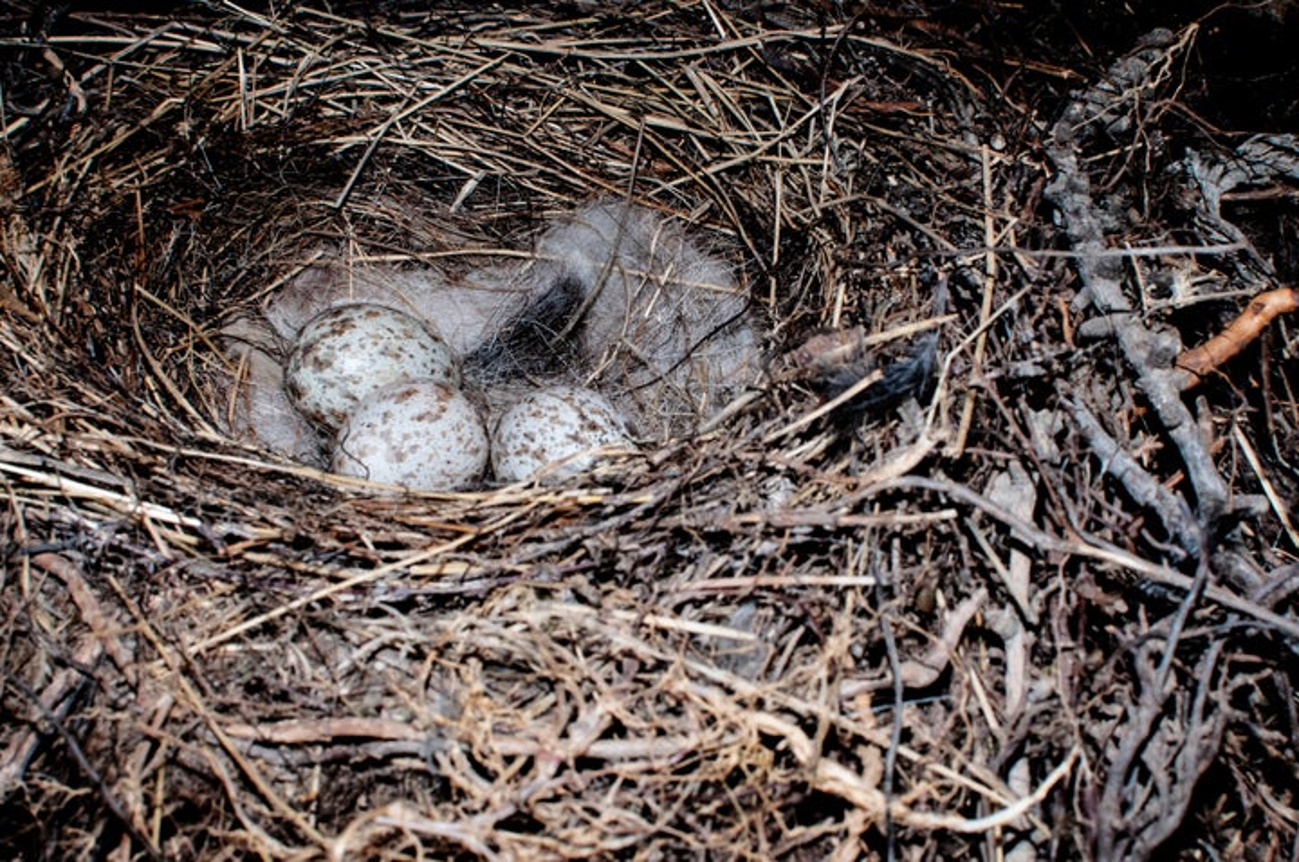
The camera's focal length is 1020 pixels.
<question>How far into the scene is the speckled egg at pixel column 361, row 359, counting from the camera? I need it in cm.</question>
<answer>13.9 cm or so.</answer>
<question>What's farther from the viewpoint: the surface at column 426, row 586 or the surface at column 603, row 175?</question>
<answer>Farther: the surface at column 603, row 175</answer>
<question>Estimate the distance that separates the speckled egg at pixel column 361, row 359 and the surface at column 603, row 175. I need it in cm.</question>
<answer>My estimate is 4.8 cm.</answer>
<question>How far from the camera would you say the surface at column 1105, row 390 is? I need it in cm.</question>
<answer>It's 11.4 cm away.</answer>
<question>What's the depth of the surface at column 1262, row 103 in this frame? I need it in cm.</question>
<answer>13.3 cm from the camera.</answer>
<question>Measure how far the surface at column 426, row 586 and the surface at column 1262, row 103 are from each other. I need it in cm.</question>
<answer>Somewhere around 12.2 cm.</answer>
